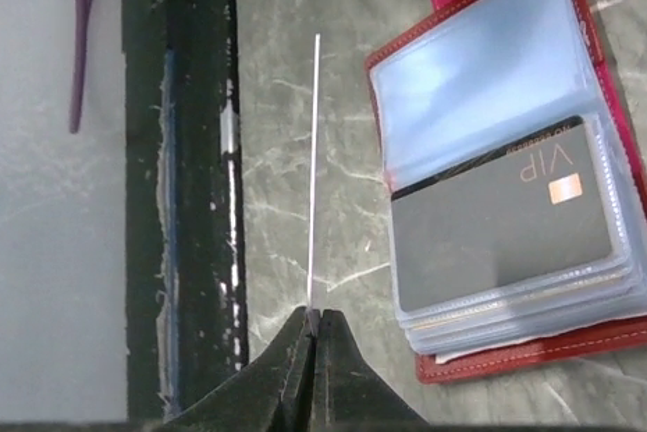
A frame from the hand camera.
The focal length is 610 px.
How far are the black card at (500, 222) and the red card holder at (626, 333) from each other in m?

about 0.06 metres

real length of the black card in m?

about 0.08 metres

